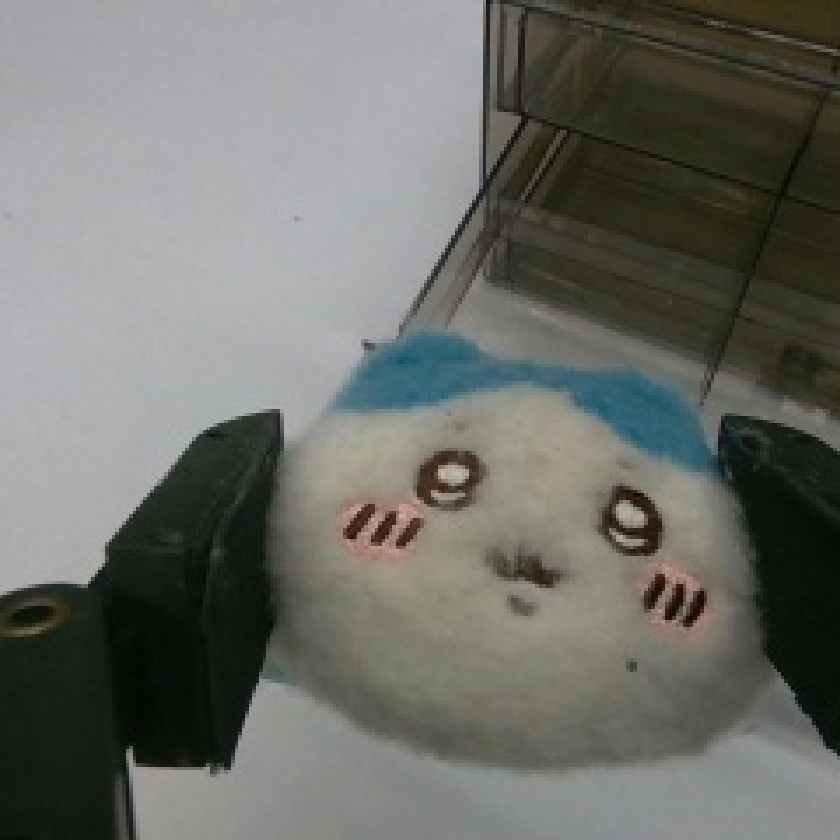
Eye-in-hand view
**Question:** gripper aperture needed for the small white plush toy in cm? Number only.
**Answer:** 5.0

**Question:** distance camera the small white plush toy
I need it in cm. Number only.
**Answer:** 7.1

